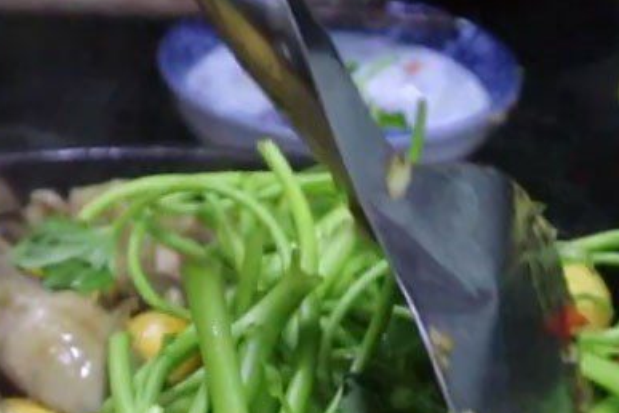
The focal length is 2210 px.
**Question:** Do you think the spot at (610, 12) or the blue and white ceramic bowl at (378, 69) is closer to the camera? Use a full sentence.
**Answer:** Of the spot at (610, 12) and the blue and white ceramic bowl at (378, 69), nearest the camera position is the blue and white ceramic bowl at (378, 69).

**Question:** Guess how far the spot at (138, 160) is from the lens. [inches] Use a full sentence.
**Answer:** In this image, the depth of the spot at (138, 160) is roughly 20.7 inches.

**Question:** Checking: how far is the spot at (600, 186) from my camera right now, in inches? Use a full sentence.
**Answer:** The z-distance from the camera to the spot at (600, 186) is 24.0 inches.

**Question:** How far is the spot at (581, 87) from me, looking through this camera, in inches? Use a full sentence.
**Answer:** Measured from the camera, the spot at (581, 87) is 26.0 inches away.

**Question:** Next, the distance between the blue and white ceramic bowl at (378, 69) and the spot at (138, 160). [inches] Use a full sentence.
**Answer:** Measured in 3D, the distance from the blue and white ceramic bowl at (378, 69) to the spot at (138, 160) is 4.3 inches.

